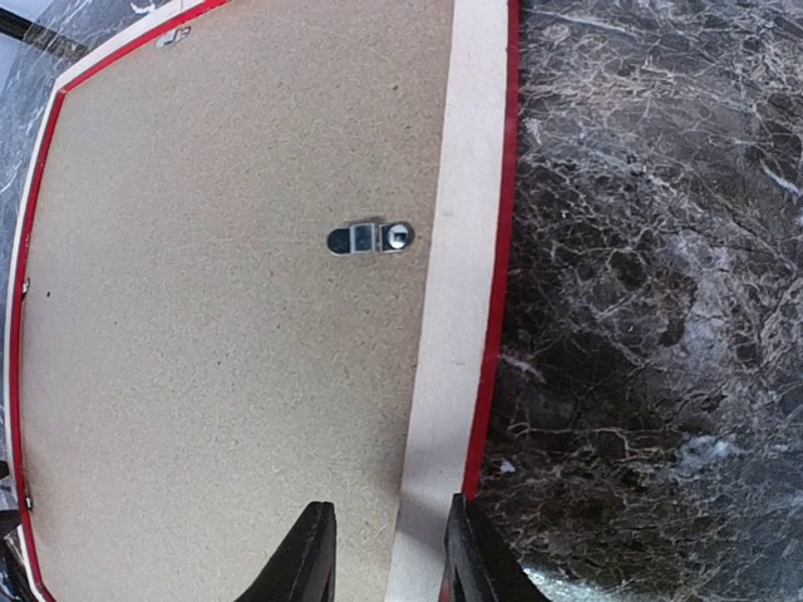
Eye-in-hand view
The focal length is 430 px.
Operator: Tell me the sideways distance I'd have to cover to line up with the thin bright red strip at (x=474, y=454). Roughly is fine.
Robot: About 0.02 metres to the right.
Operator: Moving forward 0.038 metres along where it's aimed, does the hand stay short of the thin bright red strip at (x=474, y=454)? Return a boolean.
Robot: false
